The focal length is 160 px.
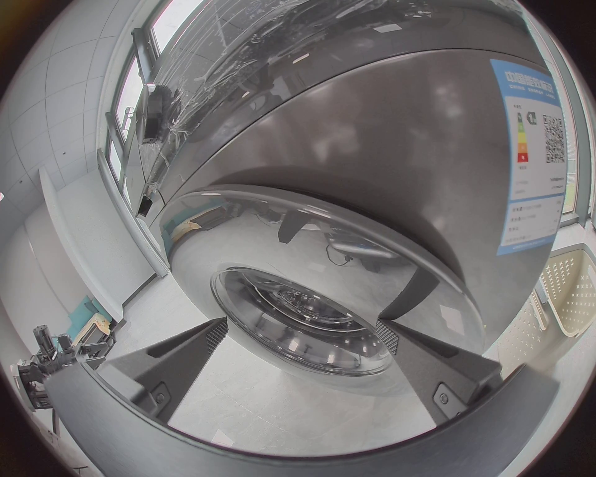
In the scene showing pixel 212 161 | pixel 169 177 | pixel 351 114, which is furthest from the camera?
pixel 169 177

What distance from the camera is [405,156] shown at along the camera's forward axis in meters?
0.066

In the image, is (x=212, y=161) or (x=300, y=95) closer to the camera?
(x=300, y=95)

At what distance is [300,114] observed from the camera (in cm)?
7.1

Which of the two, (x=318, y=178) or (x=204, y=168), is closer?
(x=318, y=178)

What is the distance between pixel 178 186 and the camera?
136 mm

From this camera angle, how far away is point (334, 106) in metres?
0.064

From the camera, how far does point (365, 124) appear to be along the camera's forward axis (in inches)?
2.55

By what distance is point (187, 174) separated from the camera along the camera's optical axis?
4.80 inches

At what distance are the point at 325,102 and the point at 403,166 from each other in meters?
0.050

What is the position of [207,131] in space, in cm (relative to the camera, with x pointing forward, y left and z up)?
(9.0, 6.3, 7.3)

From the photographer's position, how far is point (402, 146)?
0.064 metres

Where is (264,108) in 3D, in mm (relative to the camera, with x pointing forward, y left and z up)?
(73, 18, 70)

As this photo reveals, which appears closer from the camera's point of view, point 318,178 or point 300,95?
point 300,95

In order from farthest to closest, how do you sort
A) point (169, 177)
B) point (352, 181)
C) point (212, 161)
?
1. point (169, 177)
2. point (212, 161)
3. point (352, 181)

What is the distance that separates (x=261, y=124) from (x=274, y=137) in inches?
0.44

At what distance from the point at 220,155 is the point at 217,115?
28 millimetres

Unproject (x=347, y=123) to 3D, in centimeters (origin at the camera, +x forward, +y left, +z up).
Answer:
(6.7, -2.4, 5.6)

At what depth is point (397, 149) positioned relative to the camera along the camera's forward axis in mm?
66

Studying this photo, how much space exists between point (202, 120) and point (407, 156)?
0.128 m

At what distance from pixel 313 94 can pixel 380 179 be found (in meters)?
0.056

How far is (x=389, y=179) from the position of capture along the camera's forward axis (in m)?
0.077

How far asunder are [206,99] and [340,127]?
0.086 meters
